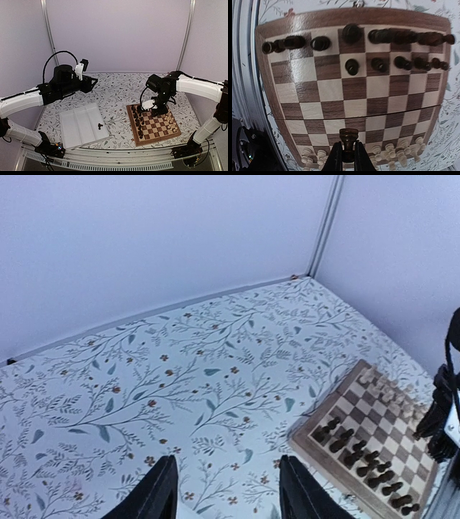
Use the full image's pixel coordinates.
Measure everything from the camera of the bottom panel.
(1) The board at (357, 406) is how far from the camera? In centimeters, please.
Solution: ~41 cm
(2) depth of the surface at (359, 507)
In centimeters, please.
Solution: ~29 cm
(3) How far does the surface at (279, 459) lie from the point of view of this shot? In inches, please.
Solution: ~14 in
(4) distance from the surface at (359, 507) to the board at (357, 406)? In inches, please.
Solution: ~7 in
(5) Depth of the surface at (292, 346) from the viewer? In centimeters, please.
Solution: ~55 cm
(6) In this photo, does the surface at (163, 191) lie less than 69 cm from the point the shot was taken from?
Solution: yes
